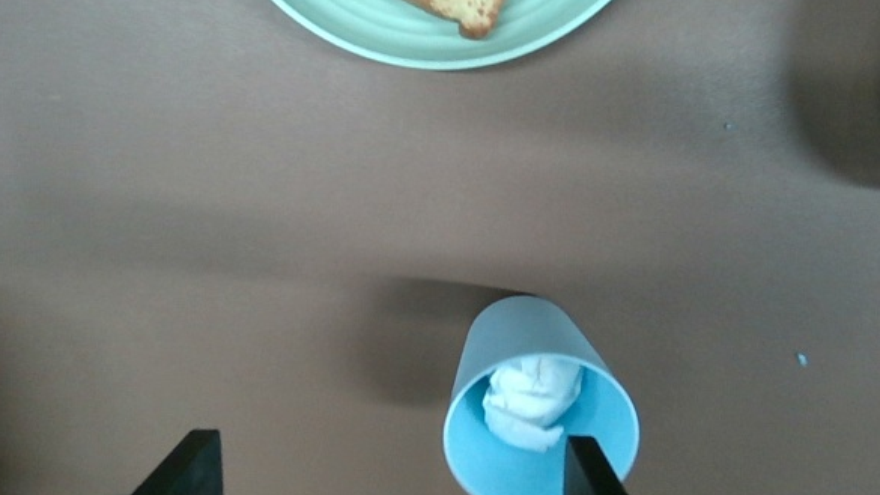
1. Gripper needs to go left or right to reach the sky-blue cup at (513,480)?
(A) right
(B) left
(A) right
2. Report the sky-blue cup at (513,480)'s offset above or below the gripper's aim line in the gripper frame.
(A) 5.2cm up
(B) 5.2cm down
(B) 5.2cm down
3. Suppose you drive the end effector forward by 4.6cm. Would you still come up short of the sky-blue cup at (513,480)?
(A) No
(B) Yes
(B) Yes
